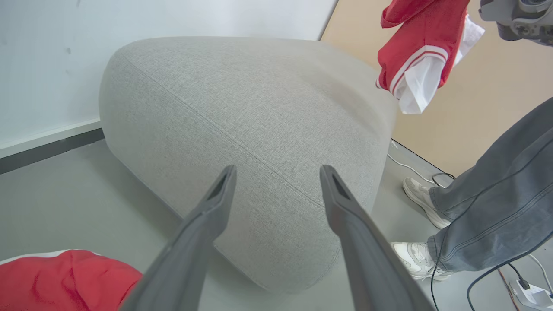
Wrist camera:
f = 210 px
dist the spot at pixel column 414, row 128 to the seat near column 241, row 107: 140.1 cm
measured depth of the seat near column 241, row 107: 33.6 cm
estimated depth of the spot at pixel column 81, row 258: 27.2 cm
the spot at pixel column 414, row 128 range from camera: 135.0 cm
